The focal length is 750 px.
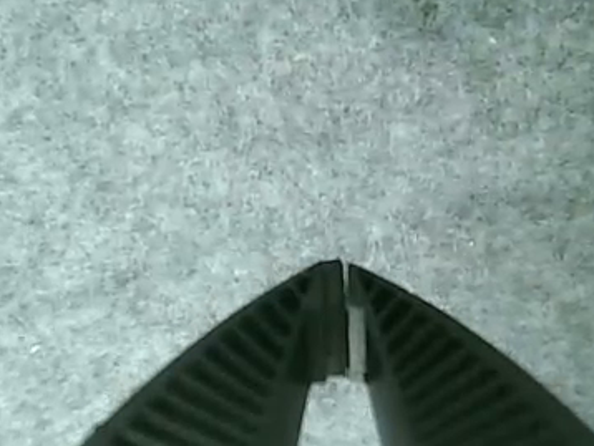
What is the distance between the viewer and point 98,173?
192mm

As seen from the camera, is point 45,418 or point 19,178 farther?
point 45,418

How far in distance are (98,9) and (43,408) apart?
120 mm

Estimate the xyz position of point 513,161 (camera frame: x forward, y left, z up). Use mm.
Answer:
(181, -54, 15)

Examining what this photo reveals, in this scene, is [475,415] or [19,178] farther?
[19,178]

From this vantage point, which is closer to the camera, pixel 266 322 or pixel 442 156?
pixel 266 322

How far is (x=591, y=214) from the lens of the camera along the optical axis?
0.187 m

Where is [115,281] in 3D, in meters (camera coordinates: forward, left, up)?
(0.208, 0.047, -0.015)

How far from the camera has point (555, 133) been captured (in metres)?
0.177

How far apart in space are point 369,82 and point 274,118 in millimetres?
25

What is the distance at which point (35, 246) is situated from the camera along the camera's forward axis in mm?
204

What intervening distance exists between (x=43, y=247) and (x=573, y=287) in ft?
0.459

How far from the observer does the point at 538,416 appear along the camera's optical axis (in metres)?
0.091

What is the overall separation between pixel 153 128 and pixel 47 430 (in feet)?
0.340

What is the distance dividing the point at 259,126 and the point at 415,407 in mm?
100

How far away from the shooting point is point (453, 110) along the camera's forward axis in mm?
176

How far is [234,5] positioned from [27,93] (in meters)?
0.054

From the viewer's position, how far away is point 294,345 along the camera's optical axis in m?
0.111

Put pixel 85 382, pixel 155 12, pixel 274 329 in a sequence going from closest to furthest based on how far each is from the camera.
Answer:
pixel 274 329
pixel 155 12
pixel 85 382

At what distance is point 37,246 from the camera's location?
20.4cm

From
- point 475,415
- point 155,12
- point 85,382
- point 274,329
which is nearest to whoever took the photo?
point 475,415

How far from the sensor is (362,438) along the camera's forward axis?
0.747 feet

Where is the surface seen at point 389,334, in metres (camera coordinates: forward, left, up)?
(0.114, -0.014, -0.017)
